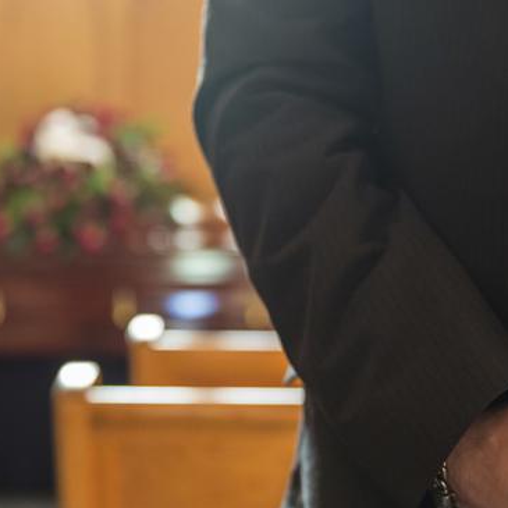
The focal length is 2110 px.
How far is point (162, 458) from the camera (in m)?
4.966
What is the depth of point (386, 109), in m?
3.966
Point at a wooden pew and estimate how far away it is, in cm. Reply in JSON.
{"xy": [171, 459], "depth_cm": 496.5}
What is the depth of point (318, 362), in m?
3.901
